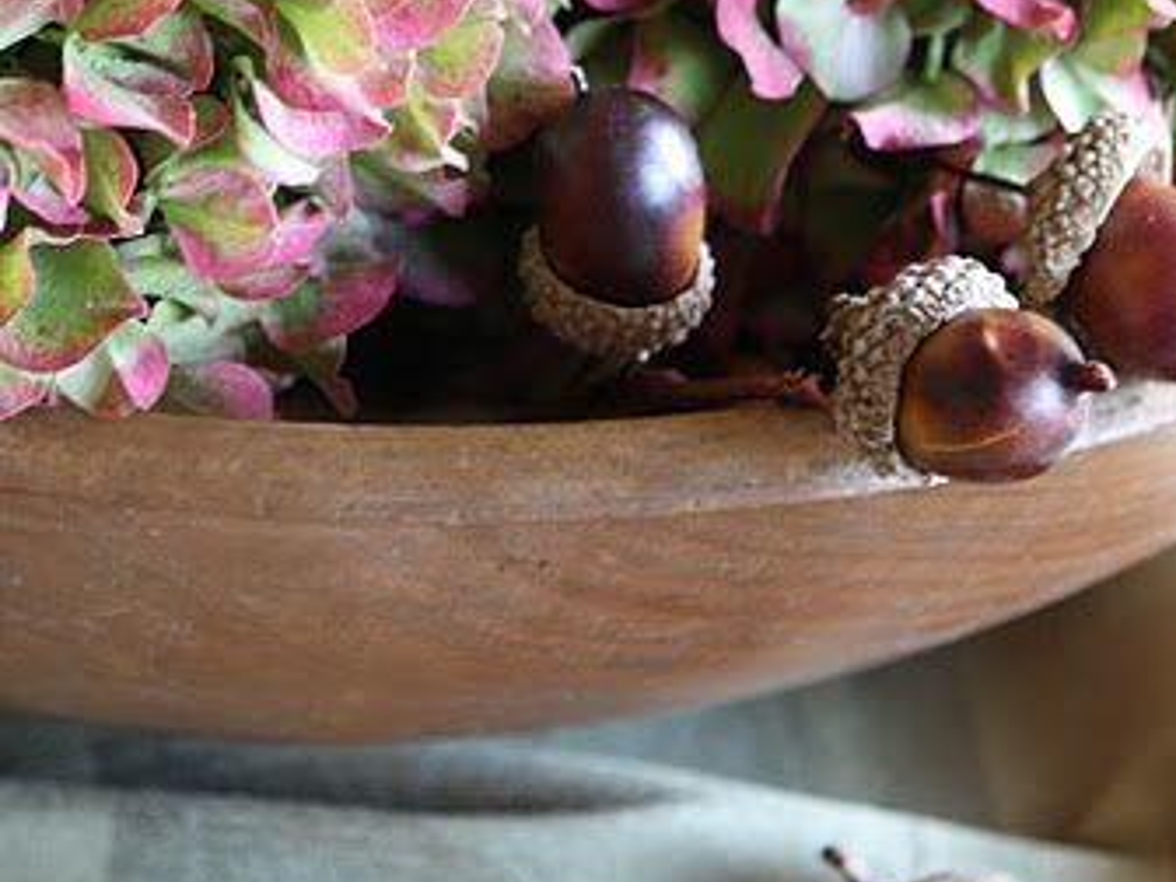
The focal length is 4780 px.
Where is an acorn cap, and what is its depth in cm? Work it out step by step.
Position in the image: (894, 344)
Edge pixels: (845, 439), (950, 257)
Apparent span = sqrt((950 - 845)^2 + (439 - 257)^2) = 210 px
Actual span ≈ 2.1 cm
Distance from the camera = focal length * actual span / apparent span = 4780 * 2.1 / 210 = 47.8 cm
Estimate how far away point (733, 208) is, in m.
0.50
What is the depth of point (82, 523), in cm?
46.2
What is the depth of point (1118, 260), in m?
0.47
